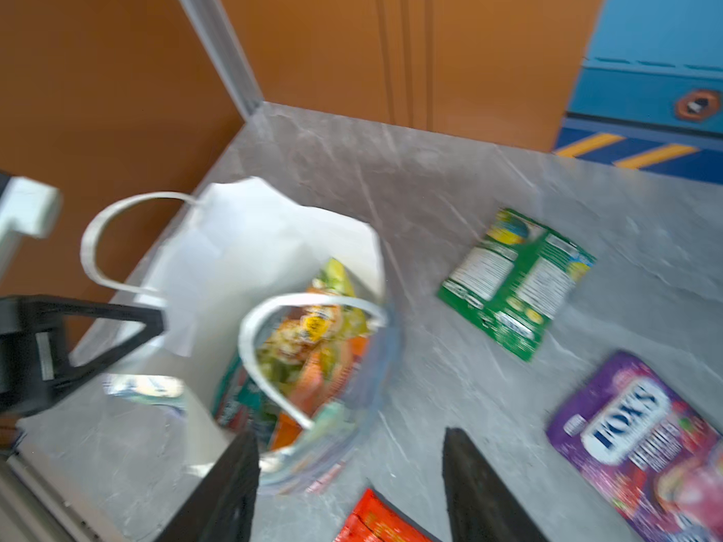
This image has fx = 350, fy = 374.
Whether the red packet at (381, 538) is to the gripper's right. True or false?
True

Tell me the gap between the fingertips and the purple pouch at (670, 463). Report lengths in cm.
Around 41.0 cm

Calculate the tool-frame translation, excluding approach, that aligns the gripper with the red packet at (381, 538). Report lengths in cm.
Right 3.5 cm / down 32.2 cm

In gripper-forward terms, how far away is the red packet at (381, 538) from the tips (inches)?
Around 5.2 in

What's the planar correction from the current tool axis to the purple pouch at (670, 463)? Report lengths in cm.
Right 30.7 cm / down 23.1 cm

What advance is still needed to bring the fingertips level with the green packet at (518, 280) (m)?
Around 0.311 m

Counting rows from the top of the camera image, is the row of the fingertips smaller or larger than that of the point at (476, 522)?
Smaller

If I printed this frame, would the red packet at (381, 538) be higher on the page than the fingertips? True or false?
False

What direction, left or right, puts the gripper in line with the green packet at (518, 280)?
Right

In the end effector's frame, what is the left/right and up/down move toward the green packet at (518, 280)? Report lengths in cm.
Right 21.7 cm / down 14.3 cm

